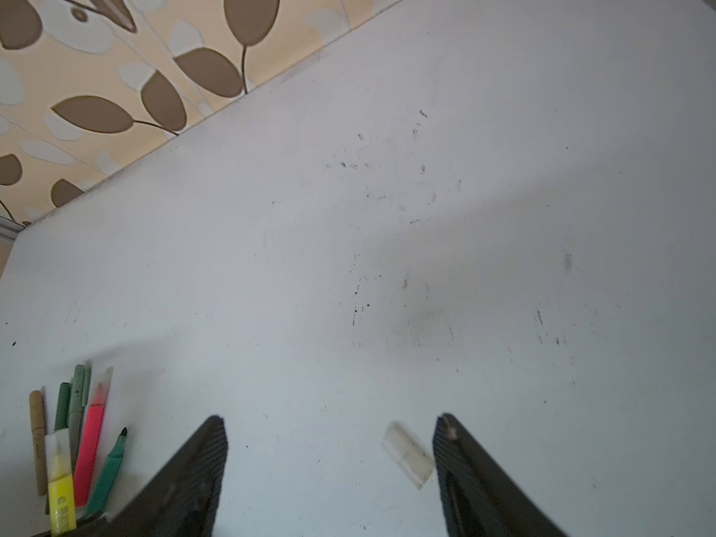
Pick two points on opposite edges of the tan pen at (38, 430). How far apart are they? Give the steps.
Actual size ≈ 13.3 cm
Edges: (35, 390), (43, 495)
Size in pixels = sqrt((43 - 35)^2 + (495 - 390)^2) = 105 px
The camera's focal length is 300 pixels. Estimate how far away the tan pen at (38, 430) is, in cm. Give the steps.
Distance = focal length * actual size / size in pixels = 300 * 13.3 / 105 = 38.0 cm
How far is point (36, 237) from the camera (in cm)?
64.0
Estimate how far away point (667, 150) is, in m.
0.219
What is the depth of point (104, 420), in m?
0.360
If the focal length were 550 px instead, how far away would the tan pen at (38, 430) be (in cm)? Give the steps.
Distance = focal length * actual size / size in pixels = 550 * 13.3 / 105 = 69.7 cm
